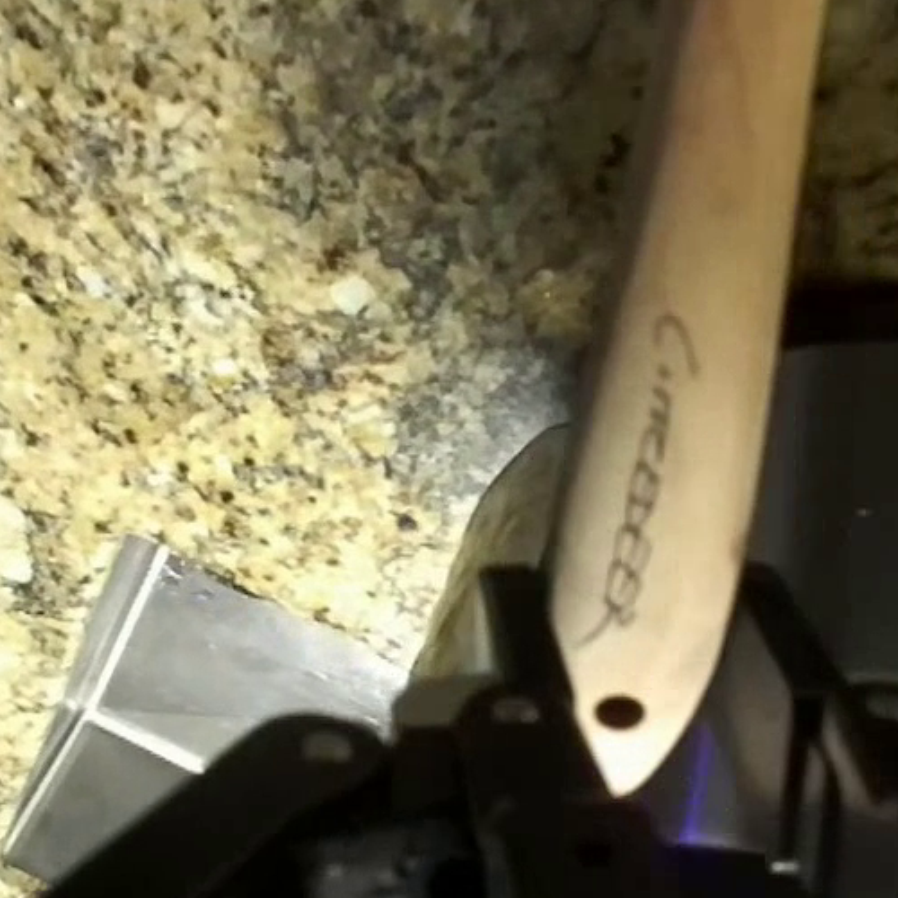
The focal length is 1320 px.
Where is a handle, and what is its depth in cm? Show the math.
Pixel: (658, 501)
Edges: (612, 316), (777, 349)
Size in pixels = √((777 - 612)² + (349 - 316)²) = 168 px
Physical size ≈ 1.9 cm
Depth = focal length · physical size / size in pixels = 1320 · 1.9 / 168 = 14.9 cm
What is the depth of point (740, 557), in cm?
15.6
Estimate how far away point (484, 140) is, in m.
0.348
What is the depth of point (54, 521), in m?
0.559
